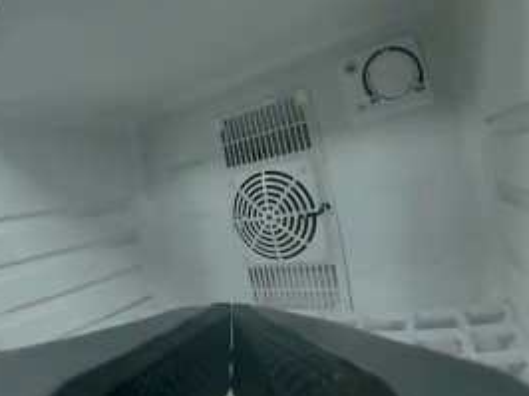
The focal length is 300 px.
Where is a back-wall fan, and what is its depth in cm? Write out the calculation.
Location: (273, 209)
Endpoints: (241, 182), (307, 248)
Apparent size = √((307 − 241)² + (248 − 182)²) = 93 px
Actual size ≈ 8.3 cm
Distance from the camera = focal length × actual size ÷ apparent size = 300 × 8.3 ÷ 93 = 26.8 cm
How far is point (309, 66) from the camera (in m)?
0.243
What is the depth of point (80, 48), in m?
0.180
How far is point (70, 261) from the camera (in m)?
0.265
